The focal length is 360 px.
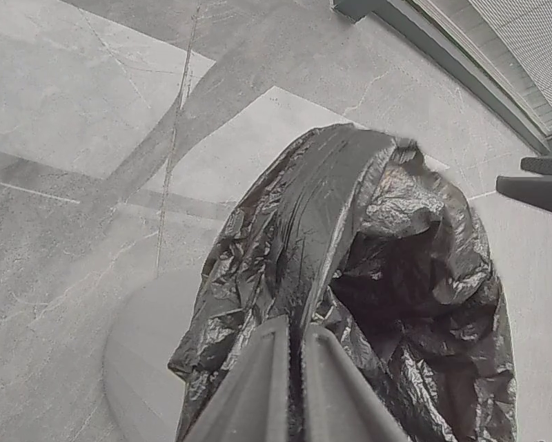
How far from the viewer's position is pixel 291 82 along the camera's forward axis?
1.531ft

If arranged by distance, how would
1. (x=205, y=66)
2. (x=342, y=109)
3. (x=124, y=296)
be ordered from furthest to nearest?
(x=342, y=109)
(x=205, y=66)
(x=124, y=296)

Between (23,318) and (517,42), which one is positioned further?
(517,42)

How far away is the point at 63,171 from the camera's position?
280mm

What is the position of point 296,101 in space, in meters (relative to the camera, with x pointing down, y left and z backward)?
(-0.162, -0.027, -0.465)

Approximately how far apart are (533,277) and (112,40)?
1241 mm

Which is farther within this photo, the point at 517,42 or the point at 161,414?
the point at 517,42

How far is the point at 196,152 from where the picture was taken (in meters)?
0.362

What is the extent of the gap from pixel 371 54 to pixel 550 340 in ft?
3.650

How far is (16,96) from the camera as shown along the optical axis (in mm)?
258

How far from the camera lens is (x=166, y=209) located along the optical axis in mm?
335

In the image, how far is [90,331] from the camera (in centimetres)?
27.9

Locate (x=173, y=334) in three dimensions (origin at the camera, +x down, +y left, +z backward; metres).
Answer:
(0.105, 0.092, -0.321)

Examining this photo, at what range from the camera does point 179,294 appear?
1.085ft

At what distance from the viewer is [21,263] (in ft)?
0.828

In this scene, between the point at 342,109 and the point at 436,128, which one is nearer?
the point at 342,109

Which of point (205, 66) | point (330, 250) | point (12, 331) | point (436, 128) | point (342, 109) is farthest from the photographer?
point (436, 128)

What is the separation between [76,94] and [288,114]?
26.0 centimetres

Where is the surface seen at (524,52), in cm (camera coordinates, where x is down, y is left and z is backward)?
(-46.7, -74.9, -83.9)

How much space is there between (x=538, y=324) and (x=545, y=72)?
0.808m

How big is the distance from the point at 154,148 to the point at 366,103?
39.4cm

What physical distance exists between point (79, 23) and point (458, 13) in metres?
0.857

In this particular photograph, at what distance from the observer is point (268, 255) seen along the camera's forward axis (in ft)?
0.342
